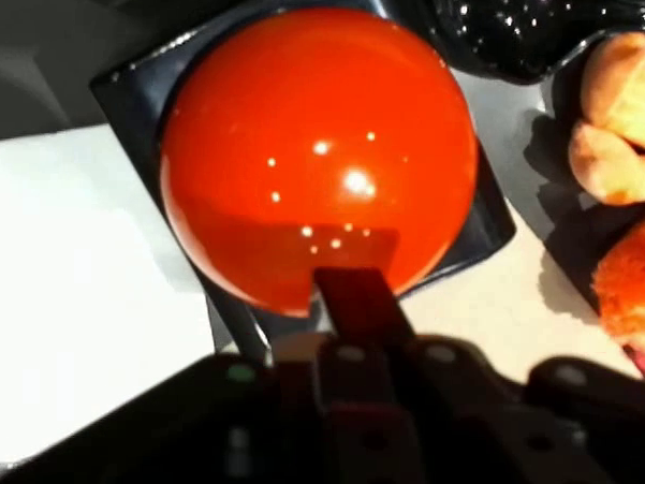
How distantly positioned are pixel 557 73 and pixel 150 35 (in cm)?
15.7

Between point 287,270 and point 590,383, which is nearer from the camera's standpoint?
point 590,383

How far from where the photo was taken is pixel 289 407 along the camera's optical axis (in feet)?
0.403

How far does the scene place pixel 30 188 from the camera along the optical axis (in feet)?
0.978

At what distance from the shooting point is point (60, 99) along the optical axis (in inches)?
11.46

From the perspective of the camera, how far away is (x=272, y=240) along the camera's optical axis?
204 mm

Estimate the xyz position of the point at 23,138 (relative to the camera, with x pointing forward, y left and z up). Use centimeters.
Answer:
(29.3, 11.6, 4.0)

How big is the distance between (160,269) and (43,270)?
4.8cm

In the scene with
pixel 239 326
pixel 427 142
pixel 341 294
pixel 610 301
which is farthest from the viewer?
pixel 610 301

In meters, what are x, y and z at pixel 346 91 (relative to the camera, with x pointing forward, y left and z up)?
(0.200, -0.005, 0.038)

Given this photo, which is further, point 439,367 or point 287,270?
point 287,270

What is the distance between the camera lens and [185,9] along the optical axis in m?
0.289

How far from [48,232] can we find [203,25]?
12.6cm

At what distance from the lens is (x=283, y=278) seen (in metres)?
0.209

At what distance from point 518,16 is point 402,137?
11.0cm

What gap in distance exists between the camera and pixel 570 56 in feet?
0.991

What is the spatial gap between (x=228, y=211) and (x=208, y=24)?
5.7 cm

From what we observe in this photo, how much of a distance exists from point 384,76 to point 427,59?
0.054 feet

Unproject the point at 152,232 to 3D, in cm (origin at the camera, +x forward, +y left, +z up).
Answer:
(31.1, 6.8, 0.4)

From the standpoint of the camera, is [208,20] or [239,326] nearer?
[208,20]

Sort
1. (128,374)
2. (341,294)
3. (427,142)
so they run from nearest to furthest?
(341,294), (427,142), (128,374)

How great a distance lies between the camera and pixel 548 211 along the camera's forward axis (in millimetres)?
335

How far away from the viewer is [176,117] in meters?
0.211
